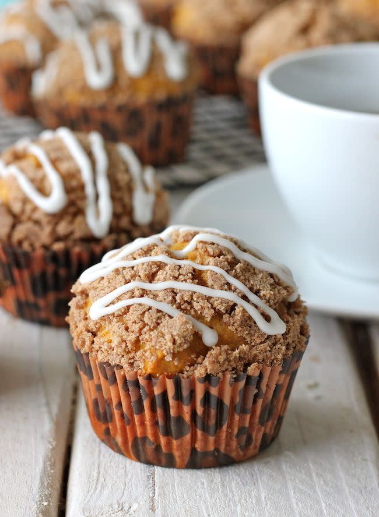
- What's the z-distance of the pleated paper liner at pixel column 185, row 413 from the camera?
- 33.8 centimetres
